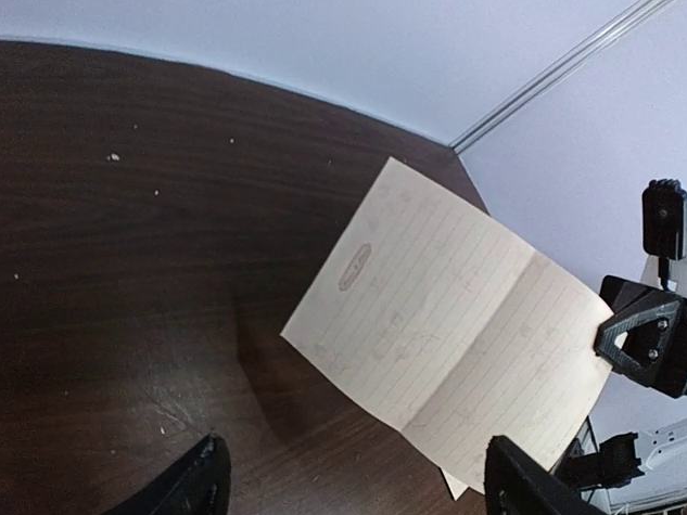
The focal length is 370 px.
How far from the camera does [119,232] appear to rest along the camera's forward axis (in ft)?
0.848

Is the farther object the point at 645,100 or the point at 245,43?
the point at 645,100

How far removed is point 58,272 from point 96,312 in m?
0.043

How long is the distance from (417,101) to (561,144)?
349mm

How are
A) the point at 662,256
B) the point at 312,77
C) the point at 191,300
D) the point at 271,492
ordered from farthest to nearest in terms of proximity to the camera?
the point at 312,77, the point at 191,300, the point at 271,492, the point at 662,256

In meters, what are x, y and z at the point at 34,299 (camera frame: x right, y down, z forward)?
(-0.217, 0.027, 0.192)

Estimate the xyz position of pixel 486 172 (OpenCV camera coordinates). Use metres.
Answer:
(0.354, -0.212, 0.845)

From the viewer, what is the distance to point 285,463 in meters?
0.254

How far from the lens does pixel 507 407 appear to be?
18.3cm

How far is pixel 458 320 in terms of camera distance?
198 millimetres

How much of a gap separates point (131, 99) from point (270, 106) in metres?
0.191

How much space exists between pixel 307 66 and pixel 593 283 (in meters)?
0.704

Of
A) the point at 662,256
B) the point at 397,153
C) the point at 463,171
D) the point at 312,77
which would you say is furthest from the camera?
the point at 463,171

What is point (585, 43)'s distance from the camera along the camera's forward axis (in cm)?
61.1

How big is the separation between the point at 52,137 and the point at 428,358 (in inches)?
14.07

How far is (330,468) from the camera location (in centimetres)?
27.3

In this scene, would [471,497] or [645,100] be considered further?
[645,100]

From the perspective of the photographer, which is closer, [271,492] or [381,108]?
[271,492]

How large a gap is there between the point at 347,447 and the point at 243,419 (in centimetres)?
10.0

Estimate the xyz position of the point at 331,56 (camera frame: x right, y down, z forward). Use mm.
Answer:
(-20, -317, 520)

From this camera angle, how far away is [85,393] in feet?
0.622

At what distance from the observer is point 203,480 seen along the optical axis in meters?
0.074

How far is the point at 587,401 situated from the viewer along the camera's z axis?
17.6cm
